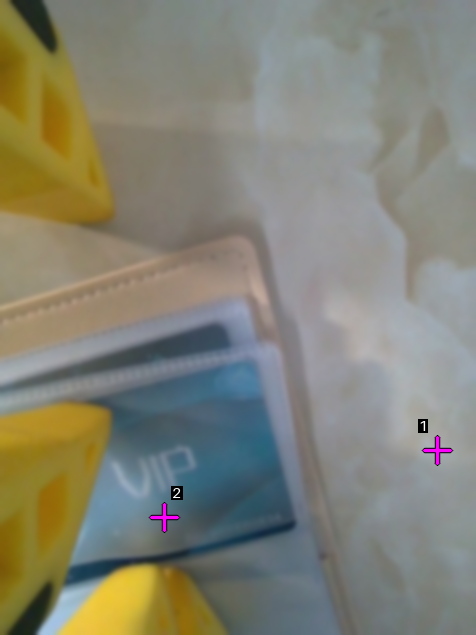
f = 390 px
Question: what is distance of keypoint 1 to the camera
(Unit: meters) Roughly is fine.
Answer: Roughly 0.11m

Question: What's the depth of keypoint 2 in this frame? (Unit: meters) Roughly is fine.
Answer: Roughly 0.11m

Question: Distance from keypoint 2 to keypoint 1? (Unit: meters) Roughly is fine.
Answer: Roughly 0.08m

